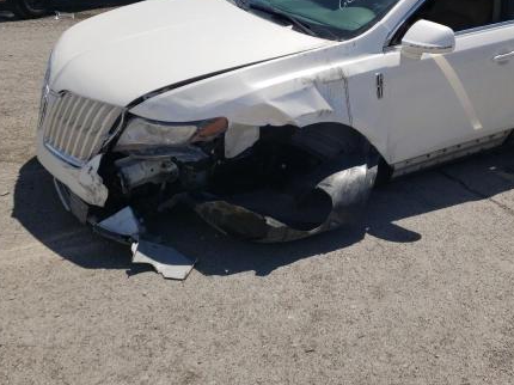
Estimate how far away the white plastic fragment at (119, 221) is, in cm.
331.4
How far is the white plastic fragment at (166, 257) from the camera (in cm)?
326.8
